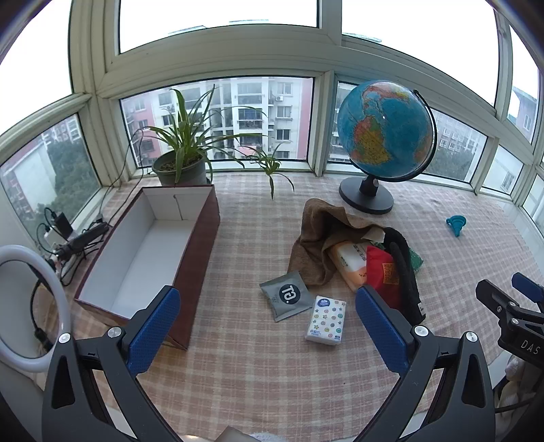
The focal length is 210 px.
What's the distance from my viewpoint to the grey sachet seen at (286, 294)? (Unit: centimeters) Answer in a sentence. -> From where the picture was taken, the grey sachet seen at (286, 294) is about 33.9 cm away.
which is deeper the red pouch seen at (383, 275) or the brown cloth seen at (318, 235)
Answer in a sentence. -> As for the red pouch seen at (383, 275) and the brown cloth seen at (318, 235), the farther away is the brown cloth.
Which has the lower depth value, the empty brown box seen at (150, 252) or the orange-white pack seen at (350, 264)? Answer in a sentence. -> Of the empty brown box seen at (150, 252) and the orange-white pack seen at (350, 264), the lower depth value goes to the orange-white pack.
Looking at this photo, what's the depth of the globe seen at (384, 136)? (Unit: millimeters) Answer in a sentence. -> Along the camera's viewing axis, the globe seen at (384, 136) is 337 mm out.
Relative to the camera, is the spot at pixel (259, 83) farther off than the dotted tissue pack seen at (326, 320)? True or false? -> true
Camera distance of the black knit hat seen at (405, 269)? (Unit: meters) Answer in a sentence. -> The range from the camera to the black knit hat seen at (405, 269) is 0.271 m.
